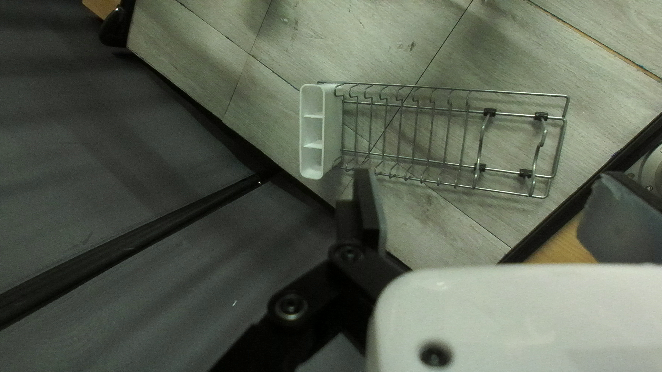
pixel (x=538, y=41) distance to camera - 20.9 inches.
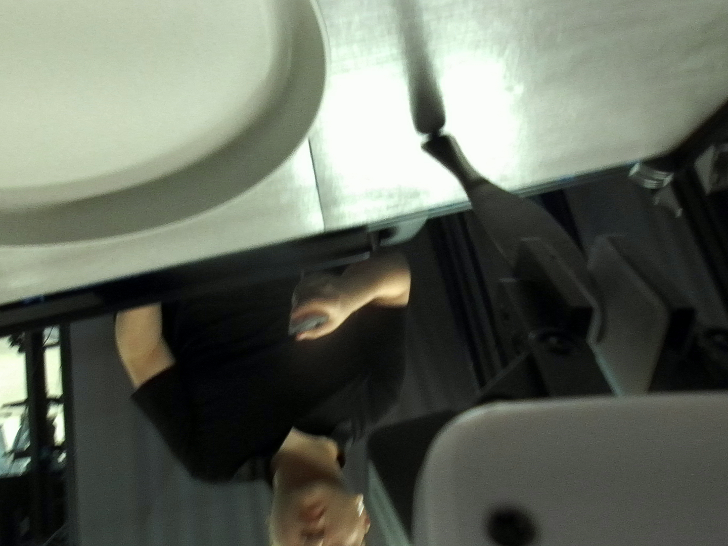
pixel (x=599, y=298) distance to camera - 5.5 inches.
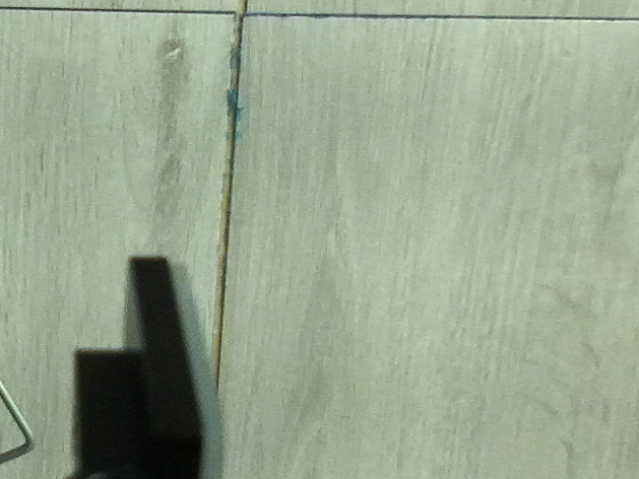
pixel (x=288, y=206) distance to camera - 18.8 inches.
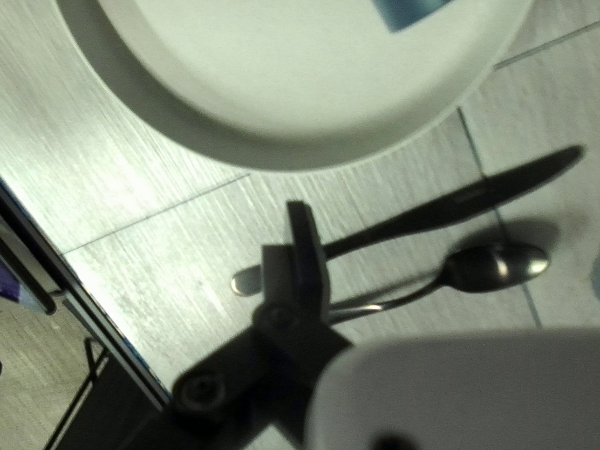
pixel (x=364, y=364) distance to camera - 3.2 inches.
